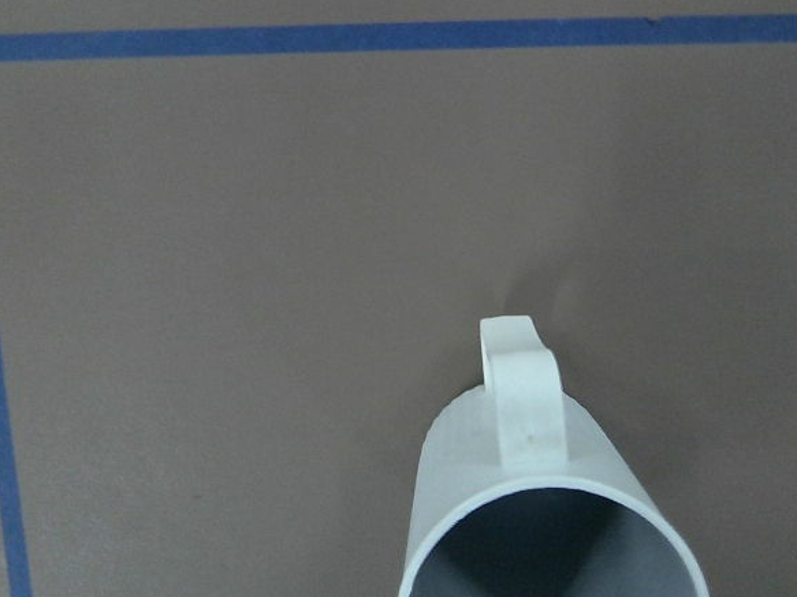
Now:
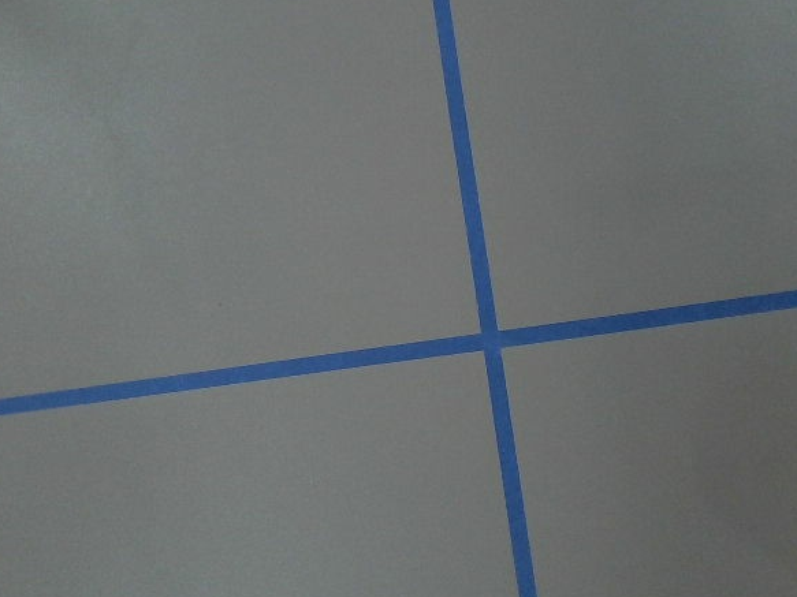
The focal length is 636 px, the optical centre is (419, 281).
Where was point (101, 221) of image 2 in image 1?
out of view
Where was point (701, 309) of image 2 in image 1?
[263, 39]
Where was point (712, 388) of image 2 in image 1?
[264, 158]
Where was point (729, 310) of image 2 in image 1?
[302, 46]
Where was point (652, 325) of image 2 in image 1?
[190, 56]
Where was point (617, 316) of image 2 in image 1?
[141, 35]
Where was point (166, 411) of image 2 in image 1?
out of view
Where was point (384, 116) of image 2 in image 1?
out of view
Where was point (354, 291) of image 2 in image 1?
out of view
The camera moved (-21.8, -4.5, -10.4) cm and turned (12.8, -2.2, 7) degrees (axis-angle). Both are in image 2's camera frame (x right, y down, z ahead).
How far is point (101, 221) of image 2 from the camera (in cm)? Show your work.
Match in image 1: out of view, so can't triangulate
Depth ≈ 39.3 cm
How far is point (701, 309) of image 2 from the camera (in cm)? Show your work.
Match in image 1: (263, 39)
Lens distortion: small
Corrected for the turn = (263, 39) rotated by (-12.8, 2.2, -7) degrees = (278, 210)
Parallax in x = 278 − 701 = -423 px
Pixels from centre = 278 − 419 = -141 px
Depth = (focal length × move right − pixels from centre × move ahead) / parallax = (636 × (-21.8) − (-141) × (-10.4)) / (-423) = (-13864.8 − 1466.4) / (-423) = -15331.2 / (-423) = 36.2 cm
